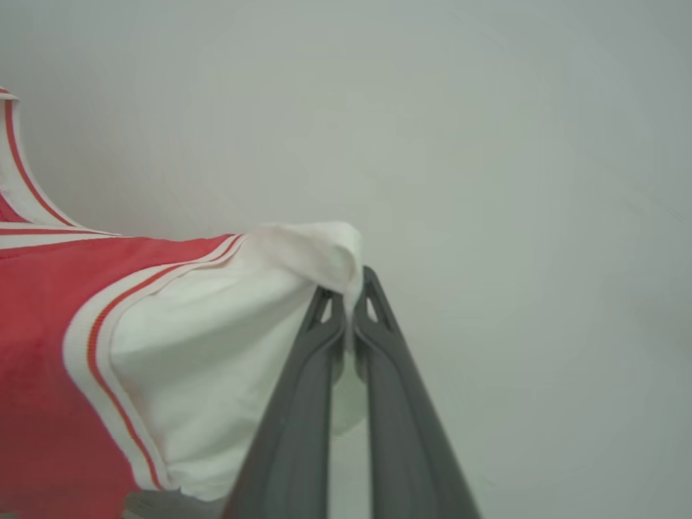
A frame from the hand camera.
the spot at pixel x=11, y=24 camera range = 33.5 cm
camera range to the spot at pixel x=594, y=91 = 29.9 cm
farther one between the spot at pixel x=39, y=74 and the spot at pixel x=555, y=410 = the spot at pixel x=555, y=410
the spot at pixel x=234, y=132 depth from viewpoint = 34.9 cm
